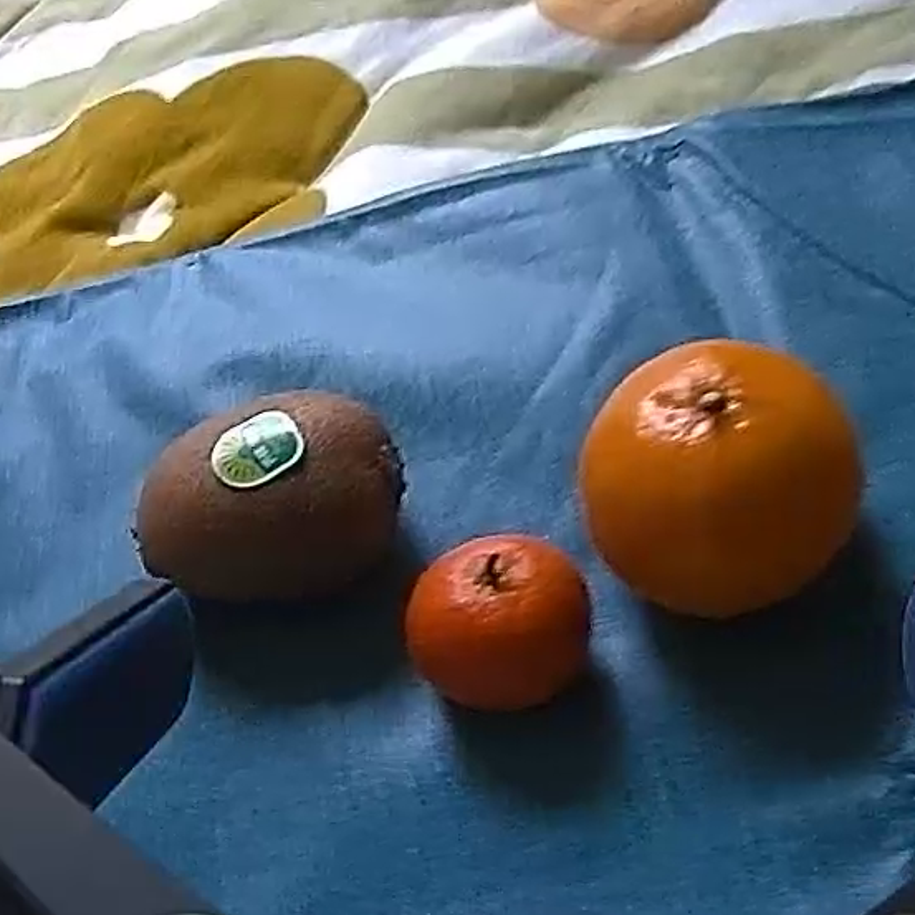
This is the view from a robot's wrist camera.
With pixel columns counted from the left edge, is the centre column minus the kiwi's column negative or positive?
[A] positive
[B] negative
[A]
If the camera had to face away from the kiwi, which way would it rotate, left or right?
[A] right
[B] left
[A]
